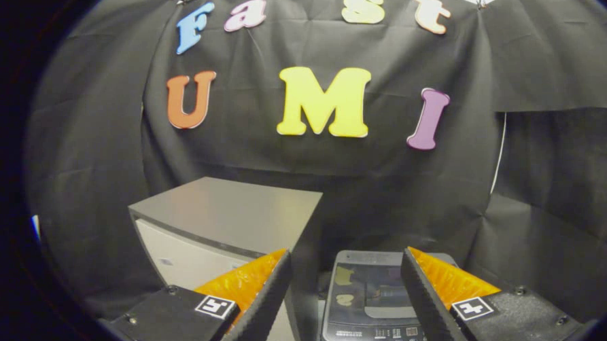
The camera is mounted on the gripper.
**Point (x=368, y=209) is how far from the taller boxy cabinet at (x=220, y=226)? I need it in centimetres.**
approximately 73.2 cm

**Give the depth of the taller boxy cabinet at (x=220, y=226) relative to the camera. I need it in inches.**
approximately 13.3 in

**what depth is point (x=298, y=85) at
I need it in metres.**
approximately 0.802 m

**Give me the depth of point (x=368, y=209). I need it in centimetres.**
approximately 92.5 cm

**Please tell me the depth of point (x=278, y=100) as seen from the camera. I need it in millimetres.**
approximately 836 mm

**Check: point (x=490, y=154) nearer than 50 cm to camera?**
no

